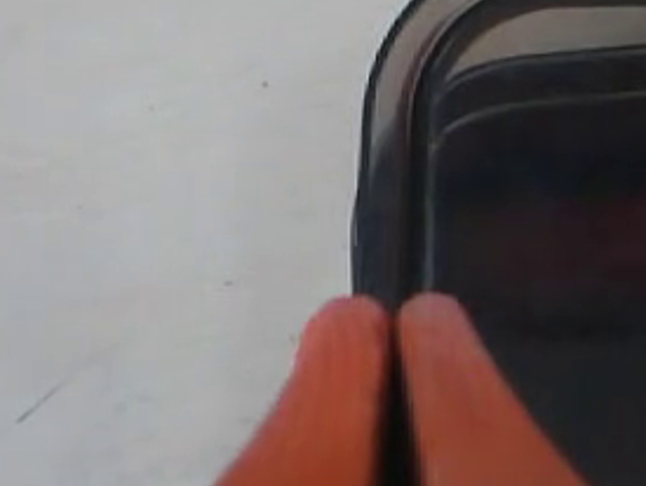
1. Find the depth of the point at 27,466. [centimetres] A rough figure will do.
Approximately 28 centimetres.
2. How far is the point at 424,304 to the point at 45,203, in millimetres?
Approximately 200 millimetres.
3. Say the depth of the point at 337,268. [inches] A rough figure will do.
Approximately 11 inches.
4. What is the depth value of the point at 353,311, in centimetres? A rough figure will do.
Approximately 11 centimetres.
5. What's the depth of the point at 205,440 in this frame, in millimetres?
Approximately 276 millimetres.
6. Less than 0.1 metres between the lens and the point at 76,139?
Nope.
